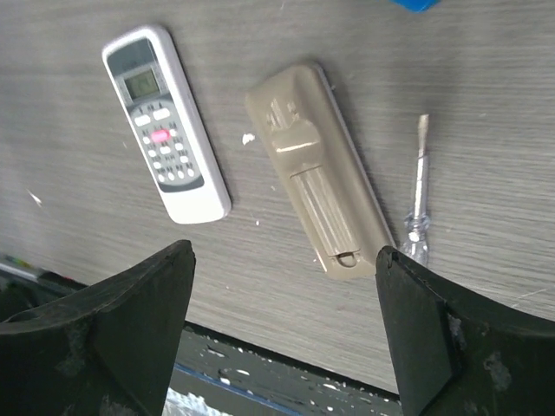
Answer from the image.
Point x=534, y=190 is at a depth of 18 centimetres.
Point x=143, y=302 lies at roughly 10 centimetres from the camera.
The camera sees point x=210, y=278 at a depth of 33 centimetres.
